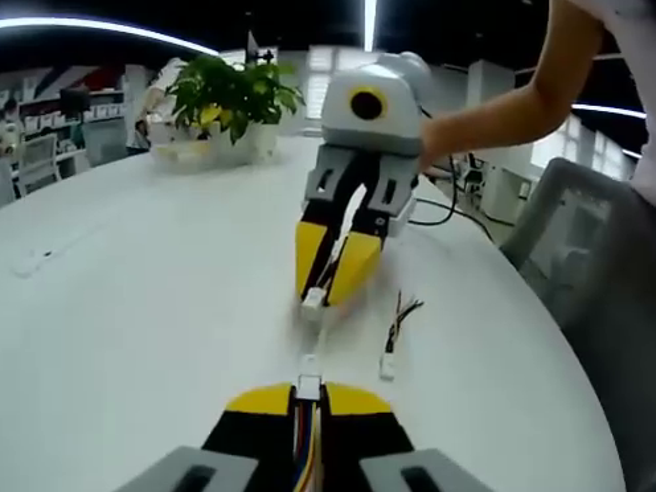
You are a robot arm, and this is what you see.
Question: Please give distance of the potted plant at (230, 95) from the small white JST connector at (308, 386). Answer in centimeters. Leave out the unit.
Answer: 68.6

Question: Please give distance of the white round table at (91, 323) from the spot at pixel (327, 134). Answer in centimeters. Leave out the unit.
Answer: 24.2

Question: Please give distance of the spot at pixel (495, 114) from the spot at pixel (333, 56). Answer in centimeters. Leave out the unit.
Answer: 577.1

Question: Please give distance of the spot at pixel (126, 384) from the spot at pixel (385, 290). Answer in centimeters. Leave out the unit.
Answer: 21.4

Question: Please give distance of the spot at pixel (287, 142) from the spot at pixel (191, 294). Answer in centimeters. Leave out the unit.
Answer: 133.7

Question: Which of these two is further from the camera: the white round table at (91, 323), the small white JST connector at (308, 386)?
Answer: white round table

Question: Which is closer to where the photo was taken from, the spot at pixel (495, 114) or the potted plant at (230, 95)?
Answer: spot at pixel (495, 114)

